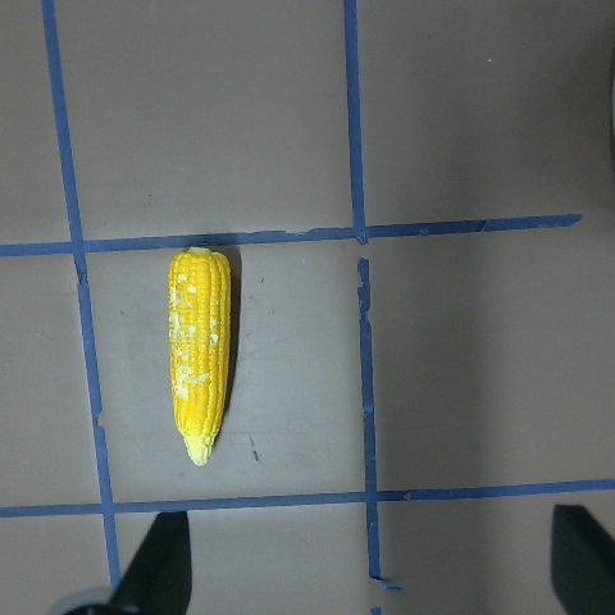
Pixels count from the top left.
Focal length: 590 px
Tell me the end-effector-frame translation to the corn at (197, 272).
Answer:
Left by 10.9 centimeters / up by 5.2 centimeters / forward by 30.5 centimeters.
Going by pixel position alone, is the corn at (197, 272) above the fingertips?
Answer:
Yes.
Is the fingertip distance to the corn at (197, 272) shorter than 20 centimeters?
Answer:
No.
